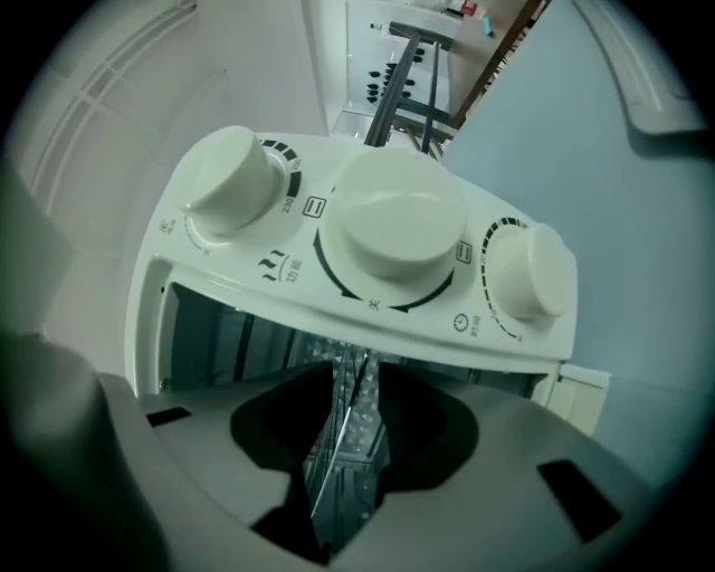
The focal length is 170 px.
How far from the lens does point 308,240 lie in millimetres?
51

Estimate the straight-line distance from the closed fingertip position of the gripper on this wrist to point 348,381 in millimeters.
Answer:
219

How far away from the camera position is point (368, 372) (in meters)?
0.288

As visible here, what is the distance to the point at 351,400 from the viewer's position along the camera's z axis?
0.280 metres

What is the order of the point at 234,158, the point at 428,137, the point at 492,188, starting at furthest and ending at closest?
the point at 428,137, the point at 492,188, the point at 234,158

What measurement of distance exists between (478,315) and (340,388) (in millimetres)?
304

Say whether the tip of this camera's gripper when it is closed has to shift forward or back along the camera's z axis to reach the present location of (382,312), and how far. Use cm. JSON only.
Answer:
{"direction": "back", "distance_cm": 5.7}

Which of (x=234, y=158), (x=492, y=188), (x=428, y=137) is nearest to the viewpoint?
(x=234, y=158)

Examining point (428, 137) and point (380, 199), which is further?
point (428, 137)

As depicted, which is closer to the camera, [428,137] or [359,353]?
[359,353]

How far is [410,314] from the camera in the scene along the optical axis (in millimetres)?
50

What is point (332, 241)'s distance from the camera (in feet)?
0.166

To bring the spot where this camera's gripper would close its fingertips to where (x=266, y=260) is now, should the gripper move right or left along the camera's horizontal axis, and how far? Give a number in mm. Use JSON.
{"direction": "left", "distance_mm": 22}

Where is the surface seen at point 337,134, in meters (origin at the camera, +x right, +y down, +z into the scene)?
(-0.445, -3.120, 2.823)

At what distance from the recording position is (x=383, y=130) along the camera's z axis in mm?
525

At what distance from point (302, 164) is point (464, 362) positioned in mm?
100

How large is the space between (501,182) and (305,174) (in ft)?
0.904

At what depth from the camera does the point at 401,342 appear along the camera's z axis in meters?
0.052

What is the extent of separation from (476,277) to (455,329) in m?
0.020

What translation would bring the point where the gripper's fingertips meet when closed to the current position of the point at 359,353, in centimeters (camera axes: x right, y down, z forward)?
(0.7, 7.3, 18.4)

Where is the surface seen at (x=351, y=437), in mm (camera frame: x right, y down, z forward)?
(-16, 307, 266)

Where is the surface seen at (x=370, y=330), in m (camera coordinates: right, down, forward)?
(0.004, 0.016, 0.056)

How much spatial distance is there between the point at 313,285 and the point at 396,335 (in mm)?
30

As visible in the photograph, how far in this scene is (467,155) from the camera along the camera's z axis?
280 mm

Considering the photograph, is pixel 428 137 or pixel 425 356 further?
pixel 428 137

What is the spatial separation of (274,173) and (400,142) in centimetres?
283.4

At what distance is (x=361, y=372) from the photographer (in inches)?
11.31
